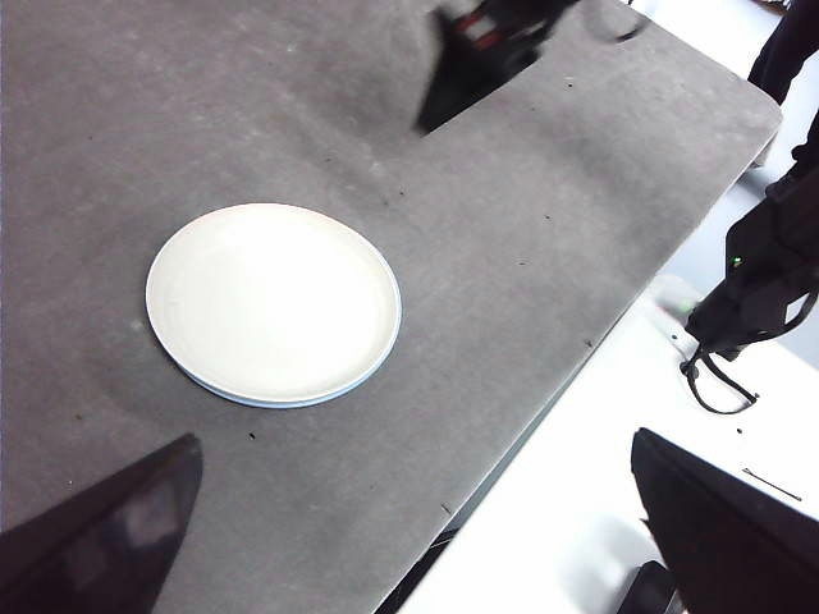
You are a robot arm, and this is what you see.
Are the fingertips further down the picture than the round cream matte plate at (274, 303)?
Yes.
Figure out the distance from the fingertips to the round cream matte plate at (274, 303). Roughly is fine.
The fingertips are 412 millimetres from the round cream matte plate.
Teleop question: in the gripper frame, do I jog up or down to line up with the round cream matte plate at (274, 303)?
In the tool frame, the vertical direction toward the round cream matte plate at (274, 303) is down.
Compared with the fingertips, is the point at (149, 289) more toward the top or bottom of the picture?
The point at (149, 289) is nearer the top of the picture than the fingertips.
